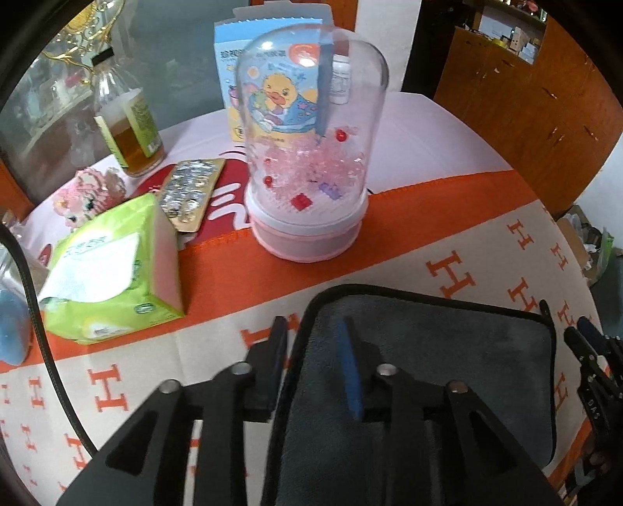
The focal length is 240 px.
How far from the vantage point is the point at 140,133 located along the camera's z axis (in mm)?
217

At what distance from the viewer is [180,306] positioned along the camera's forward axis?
0.174m

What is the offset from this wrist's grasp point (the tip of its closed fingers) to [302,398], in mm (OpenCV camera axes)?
(-5, 54, 11)

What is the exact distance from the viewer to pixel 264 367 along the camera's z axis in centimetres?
8.3

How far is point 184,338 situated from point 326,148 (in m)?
0.177

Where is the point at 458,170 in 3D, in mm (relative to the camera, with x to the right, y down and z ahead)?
(225, -142, 294)

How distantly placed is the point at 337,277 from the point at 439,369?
11.7cm

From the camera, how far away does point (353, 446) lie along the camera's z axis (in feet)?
0.421

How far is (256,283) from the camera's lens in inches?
7.78

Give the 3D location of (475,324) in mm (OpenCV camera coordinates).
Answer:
(152, 55, 177)

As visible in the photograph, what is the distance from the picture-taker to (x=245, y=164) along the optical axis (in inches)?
10.75

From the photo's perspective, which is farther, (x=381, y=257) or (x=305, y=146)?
(x=381, y=257)

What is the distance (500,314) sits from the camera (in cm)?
18.1

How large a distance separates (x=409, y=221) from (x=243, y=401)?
231 millimetres

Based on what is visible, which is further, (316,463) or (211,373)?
(211,373)

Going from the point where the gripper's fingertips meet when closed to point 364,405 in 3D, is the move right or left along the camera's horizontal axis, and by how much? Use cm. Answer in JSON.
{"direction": "right", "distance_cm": 1.8}

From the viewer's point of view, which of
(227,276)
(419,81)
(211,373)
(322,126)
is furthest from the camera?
(419,81)

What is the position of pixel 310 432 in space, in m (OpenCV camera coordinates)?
(0.001, 0.113, 0.132)

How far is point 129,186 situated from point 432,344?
405mm

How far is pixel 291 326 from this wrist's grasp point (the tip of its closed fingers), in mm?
55

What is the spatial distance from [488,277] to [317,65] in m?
0.253

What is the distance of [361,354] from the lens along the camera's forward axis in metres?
0.091

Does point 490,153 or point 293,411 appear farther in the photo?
point 490,153

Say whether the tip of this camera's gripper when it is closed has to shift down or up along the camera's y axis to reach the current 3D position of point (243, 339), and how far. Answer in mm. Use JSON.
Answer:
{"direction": "down", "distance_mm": 24}

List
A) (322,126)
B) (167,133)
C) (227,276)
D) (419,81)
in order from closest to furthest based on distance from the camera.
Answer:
(322,126)
(227,276)
(167,133)
(419,81)

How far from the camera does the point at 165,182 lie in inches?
9.73

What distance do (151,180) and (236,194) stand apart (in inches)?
5.58
